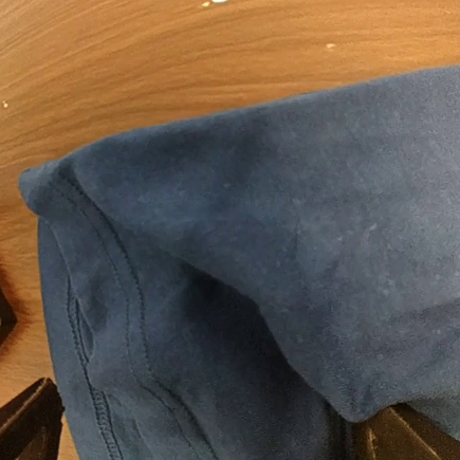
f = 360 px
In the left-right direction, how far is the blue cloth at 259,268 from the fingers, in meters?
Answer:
Roughly 0.015 m to the right.
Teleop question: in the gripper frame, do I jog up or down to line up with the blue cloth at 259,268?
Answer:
You'd move up.
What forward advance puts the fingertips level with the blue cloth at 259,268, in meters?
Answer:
Something like 0.023 m.
